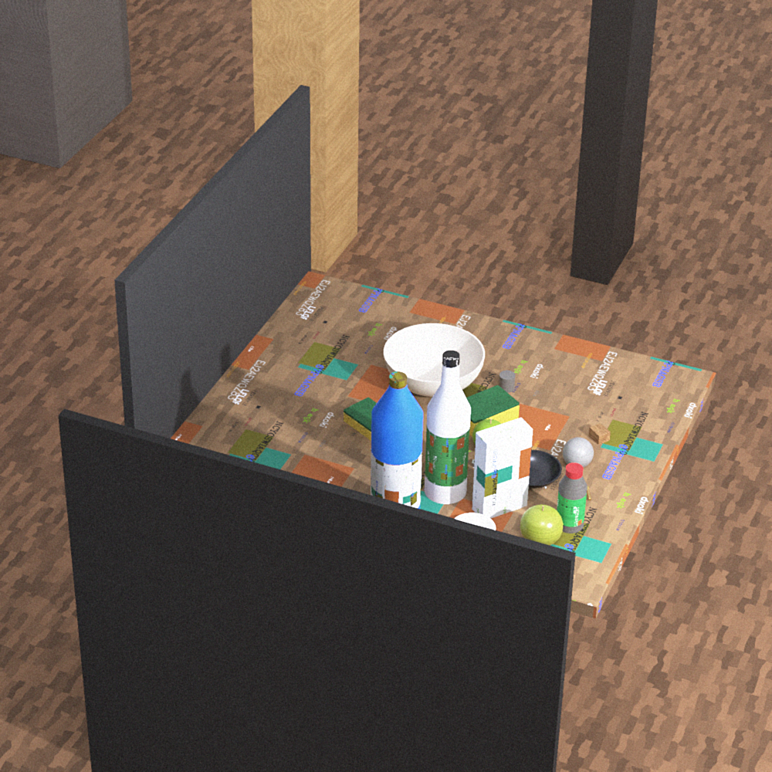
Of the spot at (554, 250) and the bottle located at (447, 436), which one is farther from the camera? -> The spot at (554, 250)
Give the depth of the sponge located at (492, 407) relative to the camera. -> 4.0 m
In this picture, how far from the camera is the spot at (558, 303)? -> 5.8 m
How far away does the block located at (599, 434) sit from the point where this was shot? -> 4.0 m
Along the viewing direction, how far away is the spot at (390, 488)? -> 3.7 m
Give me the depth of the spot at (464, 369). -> 4.1 m
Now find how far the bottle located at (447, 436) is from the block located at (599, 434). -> 0.4 m
